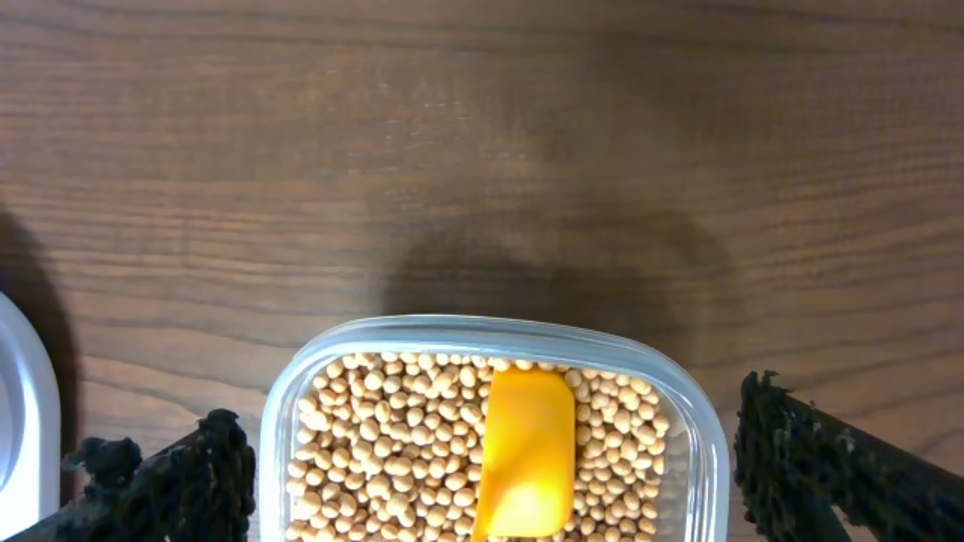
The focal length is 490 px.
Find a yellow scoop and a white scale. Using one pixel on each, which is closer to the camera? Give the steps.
Yellow scoop: at (523, 506), depth ≈ 16.1 cm
White scale: at (27, 384), depth ≈ 23.9 cm
Compare the depths: 16.1 < 23.9
Answer: yellow scoop
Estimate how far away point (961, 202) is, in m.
0.206
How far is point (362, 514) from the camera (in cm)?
17.7
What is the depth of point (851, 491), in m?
0.068
